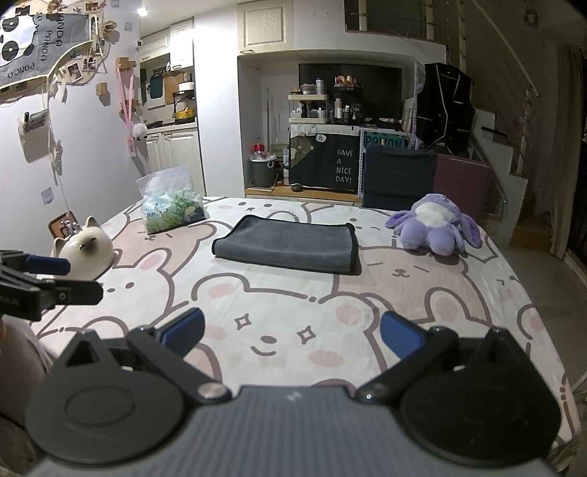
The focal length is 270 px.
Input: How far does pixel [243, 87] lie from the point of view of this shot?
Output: about 204 cm
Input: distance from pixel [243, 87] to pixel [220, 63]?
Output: about 31 cm
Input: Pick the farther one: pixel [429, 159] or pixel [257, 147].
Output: pixel [257, 147]
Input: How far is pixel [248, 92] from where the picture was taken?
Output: about 214 cm
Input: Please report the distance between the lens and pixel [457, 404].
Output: about 4 cm
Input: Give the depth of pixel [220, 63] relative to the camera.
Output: about 187 cm
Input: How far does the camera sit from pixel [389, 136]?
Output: about 194 cm
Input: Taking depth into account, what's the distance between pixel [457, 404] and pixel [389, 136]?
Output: about 223 cm
